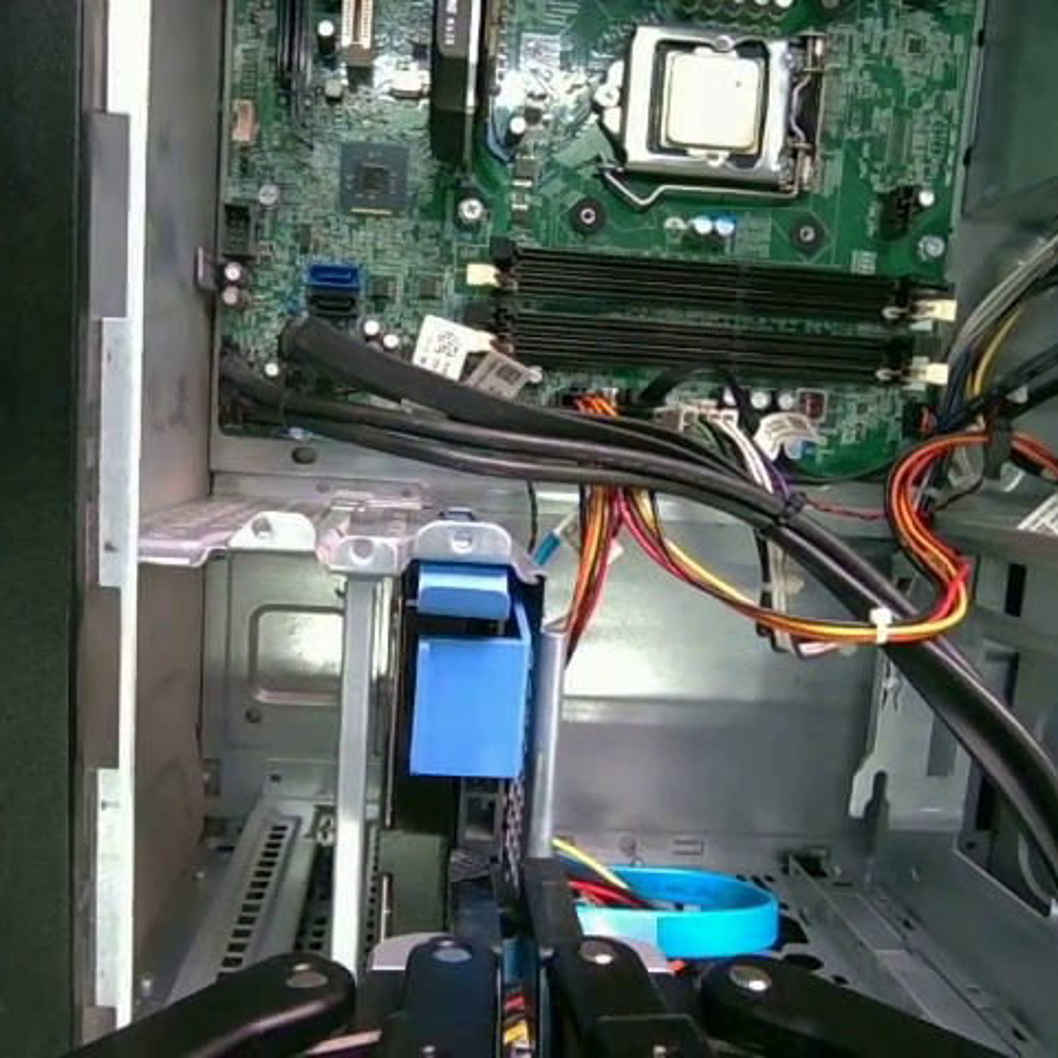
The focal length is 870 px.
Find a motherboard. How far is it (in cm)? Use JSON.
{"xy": [554, 199], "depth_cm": 28.9}
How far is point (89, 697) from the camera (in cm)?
14.7
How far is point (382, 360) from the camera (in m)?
0.226
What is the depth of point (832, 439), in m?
0.304
